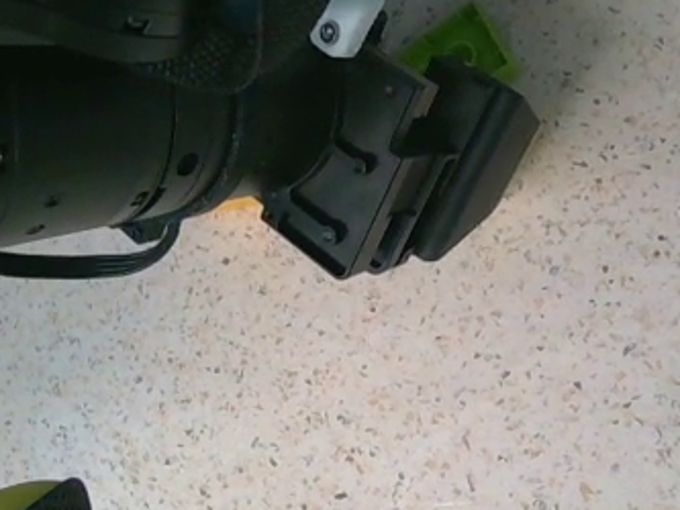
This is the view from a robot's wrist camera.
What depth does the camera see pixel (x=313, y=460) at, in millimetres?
319 millimetres

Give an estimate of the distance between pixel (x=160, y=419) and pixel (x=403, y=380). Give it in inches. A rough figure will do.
5 inches

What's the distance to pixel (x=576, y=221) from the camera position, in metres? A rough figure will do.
0.27 metres

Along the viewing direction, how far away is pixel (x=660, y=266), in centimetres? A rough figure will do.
25 centimetres

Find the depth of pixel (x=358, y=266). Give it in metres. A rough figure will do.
0.23 metres

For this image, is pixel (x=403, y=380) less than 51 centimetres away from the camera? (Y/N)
Y

